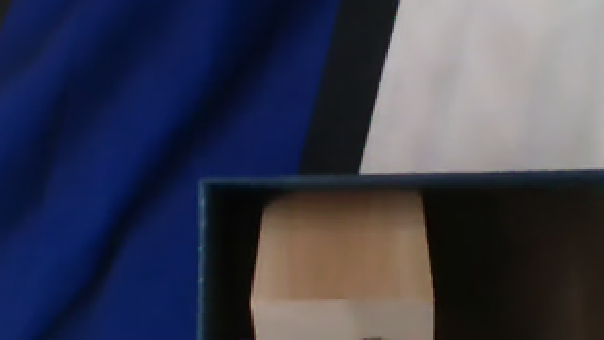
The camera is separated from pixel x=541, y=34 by 38 cm.
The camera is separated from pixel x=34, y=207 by 38 cm.
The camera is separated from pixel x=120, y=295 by 38 cm.
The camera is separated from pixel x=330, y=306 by 30 cm.
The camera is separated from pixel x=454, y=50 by 39 cm.
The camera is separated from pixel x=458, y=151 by 38 cm.
